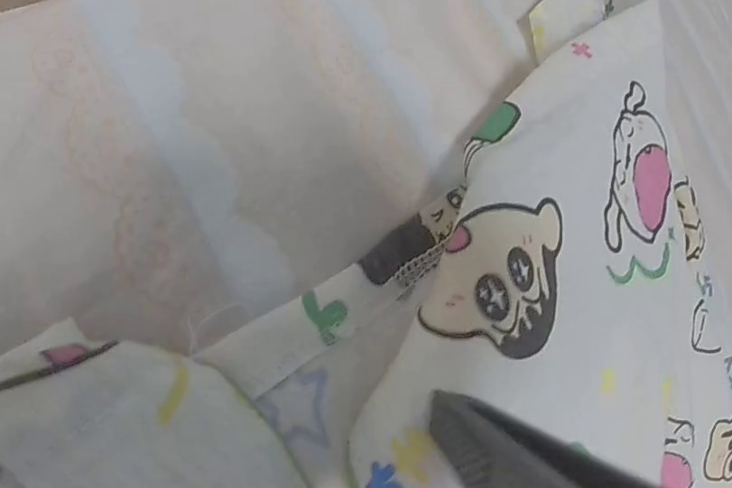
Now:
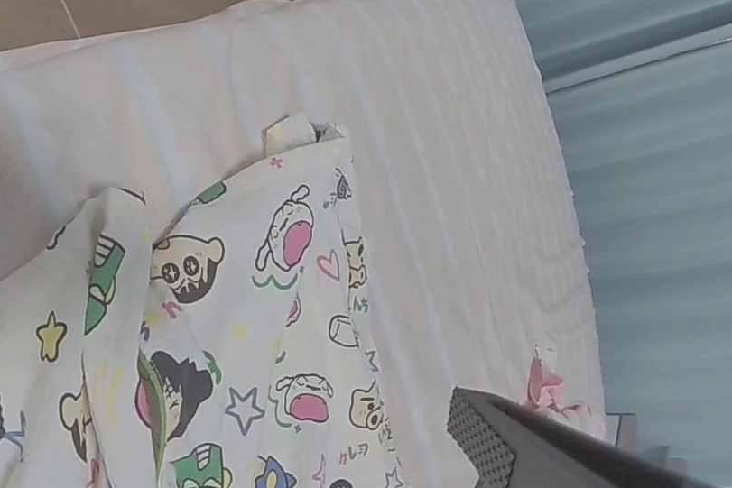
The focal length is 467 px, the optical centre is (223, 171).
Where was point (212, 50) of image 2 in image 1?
out of view
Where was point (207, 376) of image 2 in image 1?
hidden
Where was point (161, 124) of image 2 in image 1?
[363, 15]
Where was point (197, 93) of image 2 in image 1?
out of view
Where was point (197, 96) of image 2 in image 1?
out of view
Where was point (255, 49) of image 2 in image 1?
out of view
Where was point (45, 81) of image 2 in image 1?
out of view
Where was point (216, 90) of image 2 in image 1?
out of view
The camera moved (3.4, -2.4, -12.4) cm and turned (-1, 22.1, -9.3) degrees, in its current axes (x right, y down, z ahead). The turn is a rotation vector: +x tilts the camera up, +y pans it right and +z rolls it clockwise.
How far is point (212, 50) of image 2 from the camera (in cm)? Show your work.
Match in image 1: out of view, so can't triangulate
Depth ~ 33.2 cm
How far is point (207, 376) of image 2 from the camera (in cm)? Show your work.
Match in image 1: hidden, so can't triangulate
Depth ~ 24.0 cm
